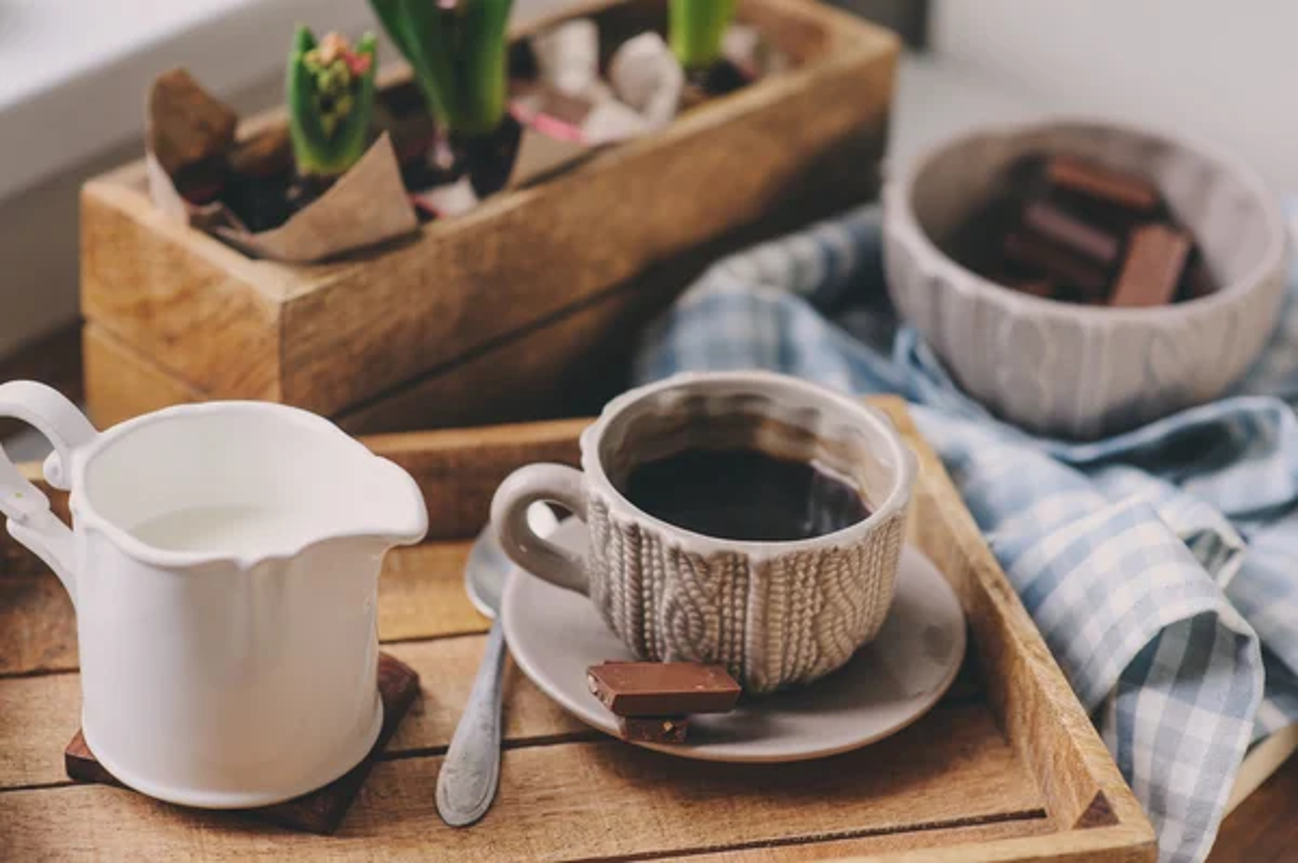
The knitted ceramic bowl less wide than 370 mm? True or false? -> True.
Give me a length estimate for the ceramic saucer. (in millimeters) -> 143 mm.
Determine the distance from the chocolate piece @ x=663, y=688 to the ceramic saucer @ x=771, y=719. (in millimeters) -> 45 mm.
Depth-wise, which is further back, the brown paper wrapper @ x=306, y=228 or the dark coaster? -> The brown paper wrapper.
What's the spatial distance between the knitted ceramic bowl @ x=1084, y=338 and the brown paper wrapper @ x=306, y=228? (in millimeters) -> 297 mm.
